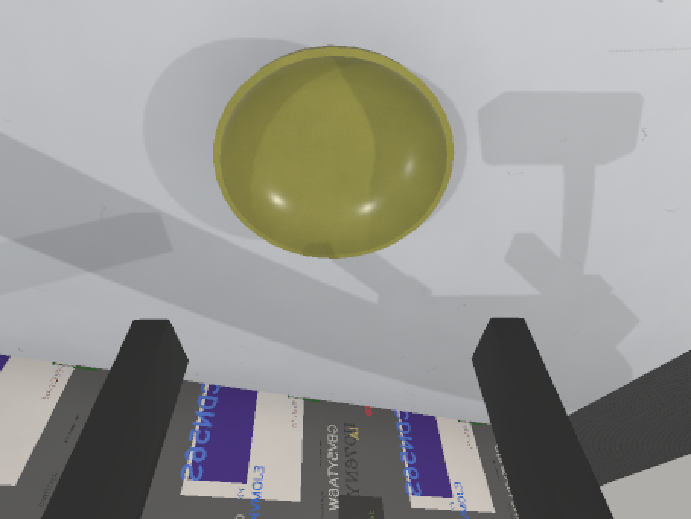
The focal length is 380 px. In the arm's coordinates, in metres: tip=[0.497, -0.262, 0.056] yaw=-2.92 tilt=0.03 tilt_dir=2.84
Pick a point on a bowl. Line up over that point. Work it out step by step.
Bowl: pixel (334, 152)
Spot straight below the gripper: (327, 167)
Offset right in the picture ≈ 0.003 m
Offset up in the picture ≈ 0.009 m
Picture right, in the arm's axes = (cos(yaw), sin(yaw)) = (cos(-2.92), sin(-2.92)) = (-0.976, -0.220)
Picture up, in the arm's axes = (-sin(yaw), cos(yaw)) = (0.220, -0.976)
Move = offset right × picture right + offset up × picture up = 0.003 × (-0.976, -0.220) + 0.009 × (0.220, -0.976) = (-0.001, -0.009) m
Goal = tip + move = (0.497, -0.262) + (-0.001, -0.009) = (0.496, -0.271) m
Length of the move = √((-0.001)² + (-0.009)²) = 0.009 m
Already lined up (within 0.02 m)? 0.009 < 0.02, so yes
